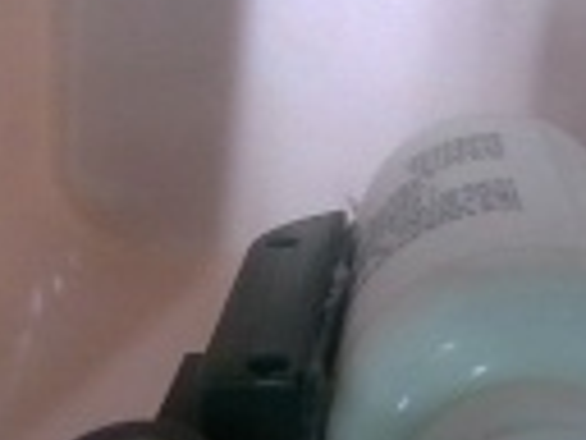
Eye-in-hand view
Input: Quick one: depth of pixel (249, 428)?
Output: Estimated at 75 mm.
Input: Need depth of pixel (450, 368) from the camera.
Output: Looks like 71 mm.
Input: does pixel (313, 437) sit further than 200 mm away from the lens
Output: No.
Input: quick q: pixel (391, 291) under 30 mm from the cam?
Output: No.
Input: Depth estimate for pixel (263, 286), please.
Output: Roughly 90 mm.
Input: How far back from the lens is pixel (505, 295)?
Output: The camera is 71 mm from pixel (505, 295).
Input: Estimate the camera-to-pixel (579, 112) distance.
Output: About 195 mm.
